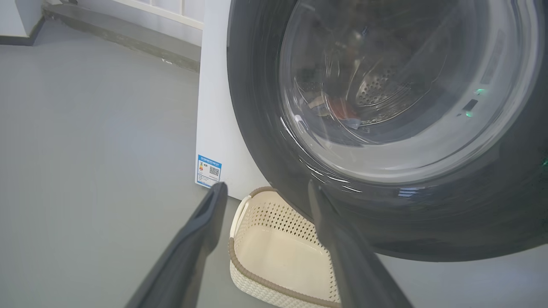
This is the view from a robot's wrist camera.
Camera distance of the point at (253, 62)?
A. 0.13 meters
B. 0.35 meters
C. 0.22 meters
B.

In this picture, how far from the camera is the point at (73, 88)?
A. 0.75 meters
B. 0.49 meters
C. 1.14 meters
A.

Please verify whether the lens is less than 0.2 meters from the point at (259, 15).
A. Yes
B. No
B.

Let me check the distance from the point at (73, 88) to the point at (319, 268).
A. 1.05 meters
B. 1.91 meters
A.

